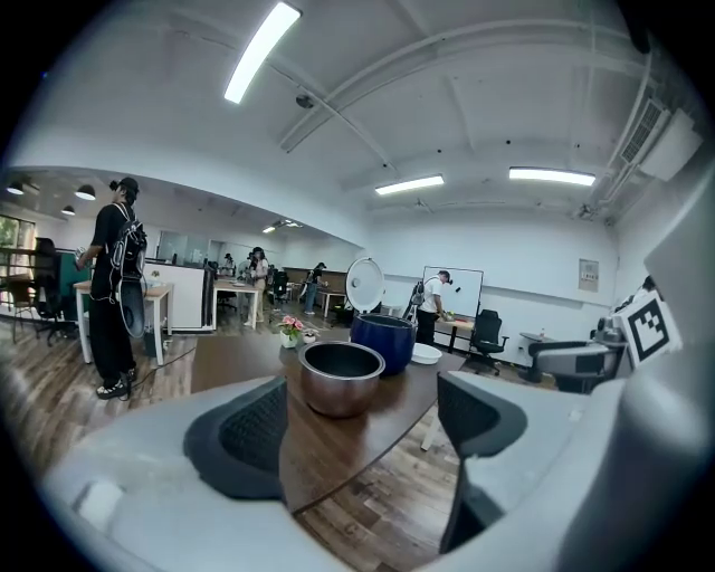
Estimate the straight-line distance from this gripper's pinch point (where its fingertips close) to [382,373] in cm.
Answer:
56.8

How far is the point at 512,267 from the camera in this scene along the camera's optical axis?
99.39 inches

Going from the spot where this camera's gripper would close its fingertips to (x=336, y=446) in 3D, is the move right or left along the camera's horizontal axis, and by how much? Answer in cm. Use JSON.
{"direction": "left", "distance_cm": 6.3}

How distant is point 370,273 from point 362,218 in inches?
151.49

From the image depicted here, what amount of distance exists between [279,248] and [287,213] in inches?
104.62

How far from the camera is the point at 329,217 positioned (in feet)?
11.40

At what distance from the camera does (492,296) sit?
9.058ft

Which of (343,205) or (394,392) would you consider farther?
(343,205)

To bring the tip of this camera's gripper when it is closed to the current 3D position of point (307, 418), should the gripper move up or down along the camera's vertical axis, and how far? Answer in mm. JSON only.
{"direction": "down", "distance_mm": 258}

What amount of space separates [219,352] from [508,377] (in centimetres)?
345.5

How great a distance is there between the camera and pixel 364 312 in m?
0.81

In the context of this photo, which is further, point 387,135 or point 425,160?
point 425,160

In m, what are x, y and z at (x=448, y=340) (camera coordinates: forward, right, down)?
(3.190, 1.758, 1.012)

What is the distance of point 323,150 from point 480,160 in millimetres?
2667

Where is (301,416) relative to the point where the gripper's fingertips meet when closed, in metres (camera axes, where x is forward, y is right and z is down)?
(0.235, -0.160, 0.255)

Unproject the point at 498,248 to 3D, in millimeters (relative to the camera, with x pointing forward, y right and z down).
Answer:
(2670, 2596, -818)

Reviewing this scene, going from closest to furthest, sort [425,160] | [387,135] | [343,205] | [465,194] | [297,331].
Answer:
[297,331] → [387,135] → [425,160] → [465,194] → [343,205]

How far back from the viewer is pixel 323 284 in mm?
5016

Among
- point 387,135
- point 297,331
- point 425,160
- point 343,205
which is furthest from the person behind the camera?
point 343,205

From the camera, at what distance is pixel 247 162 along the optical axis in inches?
80.78

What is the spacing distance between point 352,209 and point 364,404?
424.3 cm

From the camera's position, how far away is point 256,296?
2.70 meters

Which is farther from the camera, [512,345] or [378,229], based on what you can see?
[378,229]

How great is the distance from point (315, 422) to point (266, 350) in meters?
0.44

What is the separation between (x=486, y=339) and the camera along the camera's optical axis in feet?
8.46

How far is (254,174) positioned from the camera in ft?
7.20

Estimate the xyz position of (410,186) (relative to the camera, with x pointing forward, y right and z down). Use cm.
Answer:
(238.4, 75.6, -168.1)
